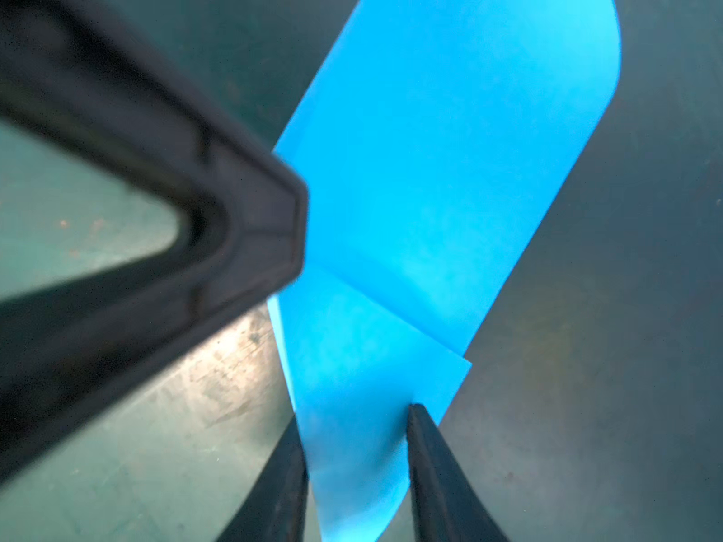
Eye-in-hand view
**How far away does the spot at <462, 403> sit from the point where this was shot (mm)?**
127 millimetres.

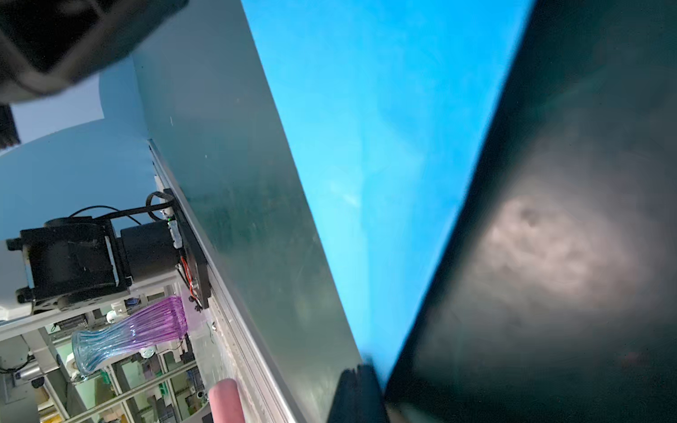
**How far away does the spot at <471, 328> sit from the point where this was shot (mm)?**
59 millimetres.

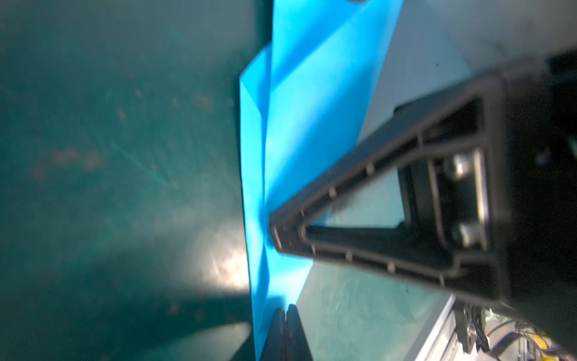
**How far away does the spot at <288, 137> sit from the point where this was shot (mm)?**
96 millimetres.

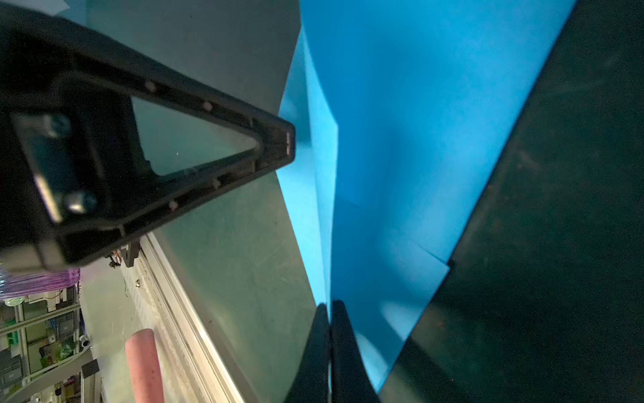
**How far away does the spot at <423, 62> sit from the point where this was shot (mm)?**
71 millimetres.

